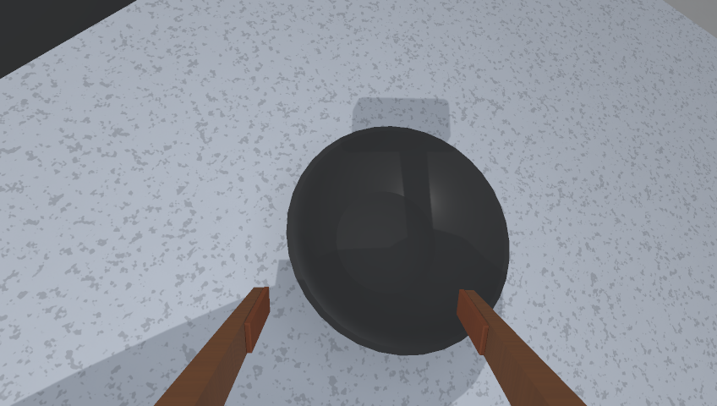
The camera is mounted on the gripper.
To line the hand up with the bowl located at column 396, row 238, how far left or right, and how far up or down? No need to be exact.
Right 2 cm, up 1 cm

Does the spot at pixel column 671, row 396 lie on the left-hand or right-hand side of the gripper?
Right

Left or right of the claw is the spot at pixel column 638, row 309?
Right

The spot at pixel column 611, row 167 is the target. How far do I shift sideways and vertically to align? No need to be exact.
Right 21 cm, up 5 cm

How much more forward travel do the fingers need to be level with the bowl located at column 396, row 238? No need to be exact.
Approx. 5 cm

